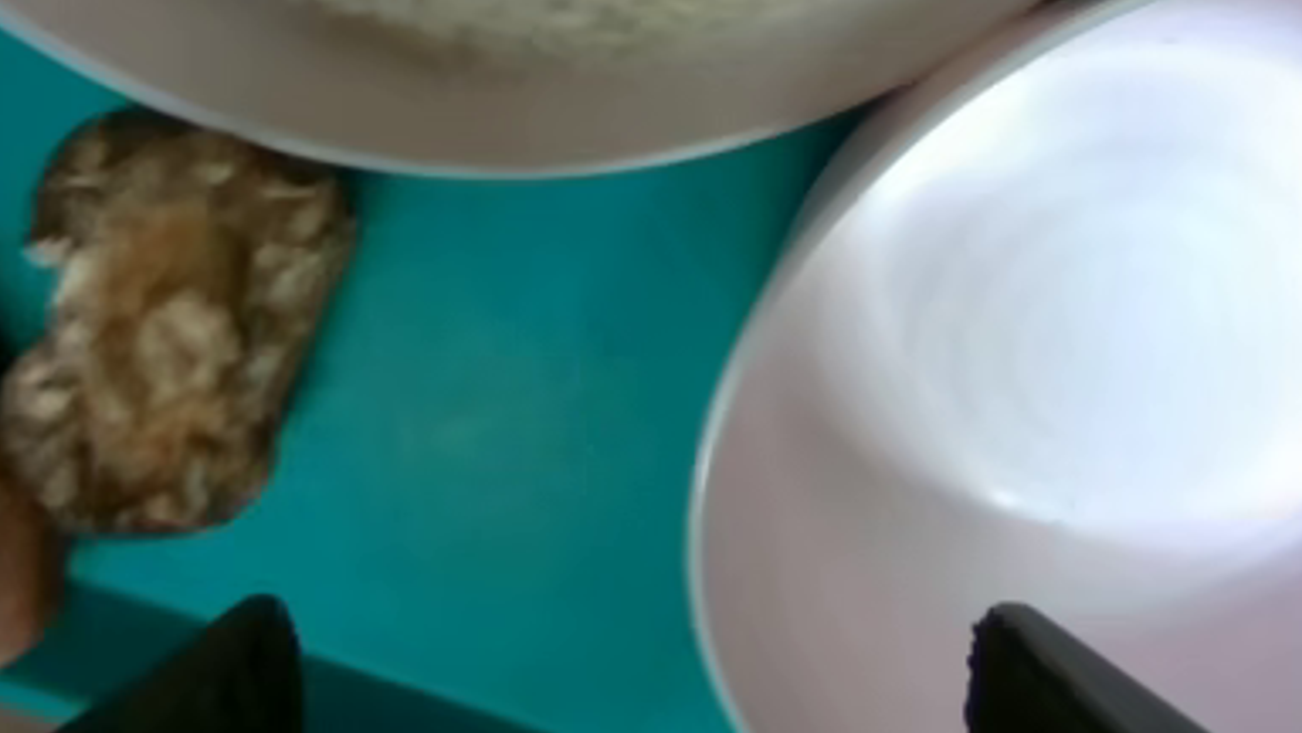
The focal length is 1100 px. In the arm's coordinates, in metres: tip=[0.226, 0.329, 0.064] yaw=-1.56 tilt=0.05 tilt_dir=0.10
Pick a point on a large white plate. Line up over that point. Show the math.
Large white plate: at (116, 1)
Spot straight below the gripper: (635, 329)
Error right in the picture ≈ -0.060 m
Error up in the picture ≈ 0.048 m
Picture right, in the arm's axes = (cos(yaw), sin(yaw)) = (cos(-1.56), sin(-1.56)) = (0.011, -1.000)
Picture up, in the arm's axes = (-sin(yaw), cos(yaw)) = (1.000, 0.011)
Move = error right × picture right + error up × picture up = -0.060 × (0.011, -1.000) + 0.048 × (1.000, 0.011) = (0.047, 0.061) m
Target = tip + move = (0.226, 0.329) + (0.047, 0.061) = (0.273, 0.390) m
Length of the move = √(0.047² + 0.061²) = 0.077 m
Lined up before the move (within 0.02 m)? 0.077 ≥ 0.02, so no
